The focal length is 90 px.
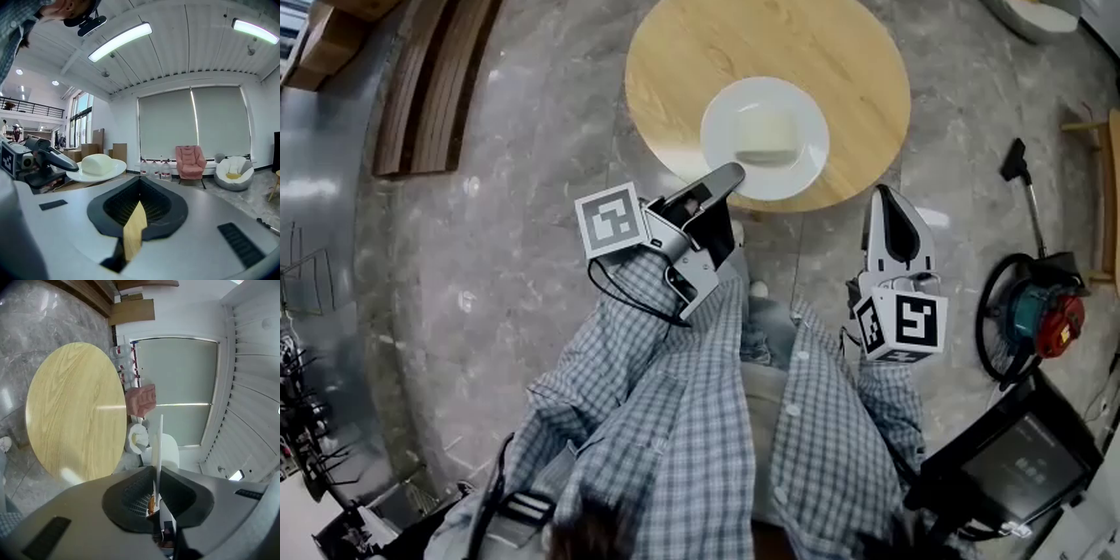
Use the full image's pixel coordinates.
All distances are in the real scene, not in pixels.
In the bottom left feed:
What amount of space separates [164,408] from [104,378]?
221.4 centimetres

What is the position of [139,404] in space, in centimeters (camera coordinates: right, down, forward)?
(-1.1, -36.3, 213.6)

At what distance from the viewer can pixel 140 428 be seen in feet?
8.092

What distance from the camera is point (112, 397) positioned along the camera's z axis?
1.565 ft

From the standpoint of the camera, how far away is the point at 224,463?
1.649 meters

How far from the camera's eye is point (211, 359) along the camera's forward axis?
1525mm

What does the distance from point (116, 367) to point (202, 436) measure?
3372 mm

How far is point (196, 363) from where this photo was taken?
1680mm

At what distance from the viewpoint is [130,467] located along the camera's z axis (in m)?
2.413

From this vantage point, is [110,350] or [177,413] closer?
[110,350]

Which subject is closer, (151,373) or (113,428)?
(113,428)

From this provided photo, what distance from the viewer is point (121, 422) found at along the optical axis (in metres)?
0.571

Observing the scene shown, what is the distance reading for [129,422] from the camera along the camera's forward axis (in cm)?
257.9

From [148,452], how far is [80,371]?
3327 millimetres

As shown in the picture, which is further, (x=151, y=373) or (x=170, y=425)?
(x=170, y=425)

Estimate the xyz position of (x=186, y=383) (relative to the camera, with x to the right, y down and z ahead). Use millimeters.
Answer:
(1163, -966, 1974)

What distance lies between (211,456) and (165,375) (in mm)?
3252
